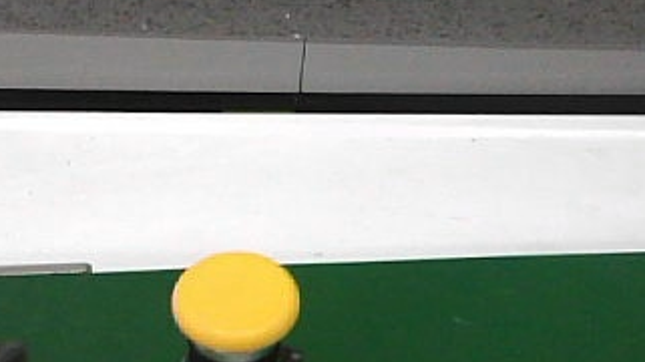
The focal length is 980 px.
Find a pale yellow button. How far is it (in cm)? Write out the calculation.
Location: (234, 298)
Endpoints: (173, 302), (298, 302)
Size in pixels = 298 - 173 = 125 px
Real size ≈ 3.6 cm
Depth = focal length · real size / size in pixels = 980 · 3.6 / 125 = 28.2 cm
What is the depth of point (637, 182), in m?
0.57
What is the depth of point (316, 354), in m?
0.38
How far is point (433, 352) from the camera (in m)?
0.38
